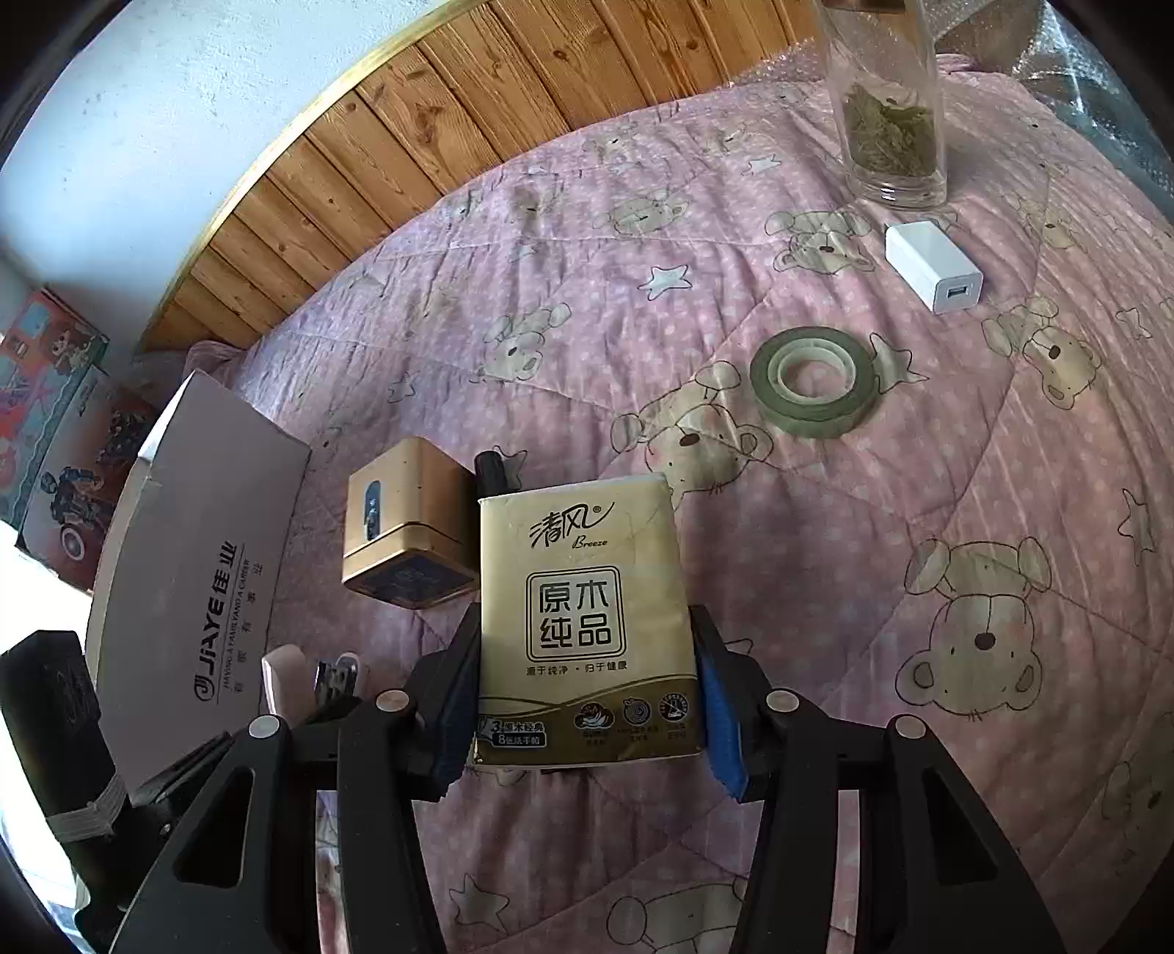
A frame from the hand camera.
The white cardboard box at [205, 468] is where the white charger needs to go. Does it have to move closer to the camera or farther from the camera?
Farther.
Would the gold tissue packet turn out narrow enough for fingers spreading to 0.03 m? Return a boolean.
False
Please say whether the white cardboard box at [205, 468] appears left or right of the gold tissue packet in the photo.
Left.
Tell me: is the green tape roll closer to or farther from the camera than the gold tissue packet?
Farther.
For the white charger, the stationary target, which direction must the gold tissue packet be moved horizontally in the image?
Right.
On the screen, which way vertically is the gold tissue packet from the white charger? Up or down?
Down.
